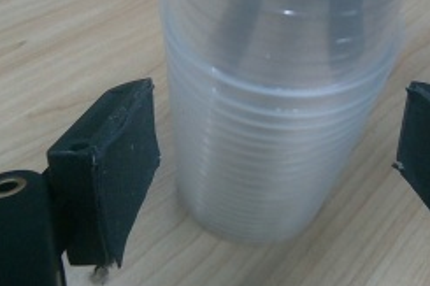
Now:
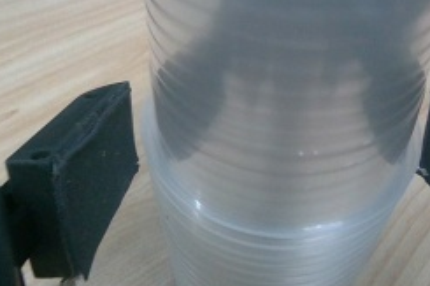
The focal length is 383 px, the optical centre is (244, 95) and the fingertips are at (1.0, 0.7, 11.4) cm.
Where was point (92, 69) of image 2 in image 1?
[95, 7]
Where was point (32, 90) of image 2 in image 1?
[38, 24]
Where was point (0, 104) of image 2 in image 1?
[9, 35]
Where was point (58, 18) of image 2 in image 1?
out of view
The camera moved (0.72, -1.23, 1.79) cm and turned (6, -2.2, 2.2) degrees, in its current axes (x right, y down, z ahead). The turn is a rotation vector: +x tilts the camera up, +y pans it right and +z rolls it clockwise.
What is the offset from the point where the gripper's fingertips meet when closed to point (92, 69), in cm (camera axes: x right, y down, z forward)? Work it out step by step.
Same point in image 1: (95, 7)
Lens distortion: small
Without the rotation = (95, 7) rotated by (-6, 2.2, -2.2) degrees = (112, 55)
Disparity in x = 112 − 92 = 20 px
Pixels from centre = 112 − 244 = -132 px
Depth = (focal length × move right − pixels from centre × move ahead) / disparity = (383 × 0.72 − (-132) × 1.79) / 20 = (275.76 − (-236.28)) / 20 = 512.04 / 20 = 25.6 cm
Right of the camera = (x − centre x) × depth / focal length = (92 − 244) × 25.6 / 383 = -10.2 cm
Down from the camera = (y − centre y) × depth / focal length = (69 − 95) × 25.6 / 383 = -1.7 cm
Offset = (right, down, depth) − fingertips = (-10.2, -1.7, 25.6) − (1.0, 0.7, 11.4) = (-11.2, -2.4, 14.2) cm
Would closing now pinch that exact spot? no
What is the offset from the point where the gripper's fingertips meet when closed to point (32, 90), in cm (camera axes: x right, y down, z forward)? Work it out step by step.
Same point in image 1: (38, 24)
Lens distortion: small
Without the rotation = (38, 24) rotated by (-6, 2.2, -2.2) degrees = (57, 73)
Disparity in x = 57 − 32 = 25 px
Pixels from centre = 57 − 244 = -187 px
Depth = (focal length × move right − pixels from centre × move ahead) / disparity = (383 × 0.72 − (-187) × 1.79) / 25 = (275.76 − (-334.73)) / 25 = 610.49 / 25 = 24.4 cm
Right of the camera = (x − centre x) × depth / focal length = (32 − 244) × 24.4 / 383 = -13.5 cm
Down from the camera = (y − centre y) × depth / focal length = (90 − 95) × 24.4 / 383 = -0.3 cm
Offset = (right, down, depth) − fingertips = (-13.5, -0.3, 24.4) − (1.0, 0.7, 11.4) = (-14.5, -1.0, 13.0) cm
Would closing now pinch that exact spot? no
